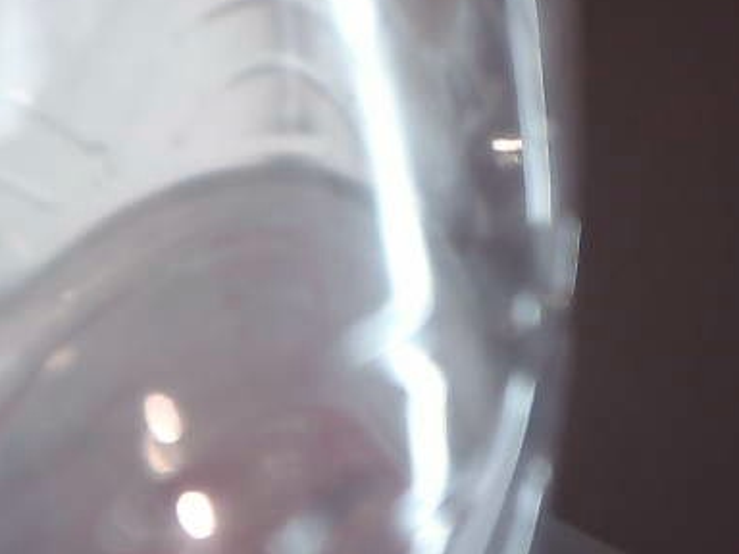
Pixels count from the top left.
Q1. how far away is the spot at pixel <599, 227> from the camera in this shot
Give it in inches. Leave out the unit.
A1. 24.7

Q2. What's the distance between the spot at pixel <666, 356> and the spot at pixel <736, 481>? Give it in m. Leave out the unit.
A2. 0.108

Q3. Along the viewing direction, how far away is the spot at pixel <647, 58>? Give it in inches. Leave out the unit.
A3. 21.8

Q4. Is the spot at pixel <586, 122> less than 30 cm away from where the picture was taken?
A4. no

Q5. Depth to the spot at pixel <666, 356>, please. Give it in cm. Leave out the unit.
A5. 64.8

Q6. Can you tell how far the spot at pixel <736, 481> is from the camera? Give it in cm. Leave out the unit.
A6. 66.9

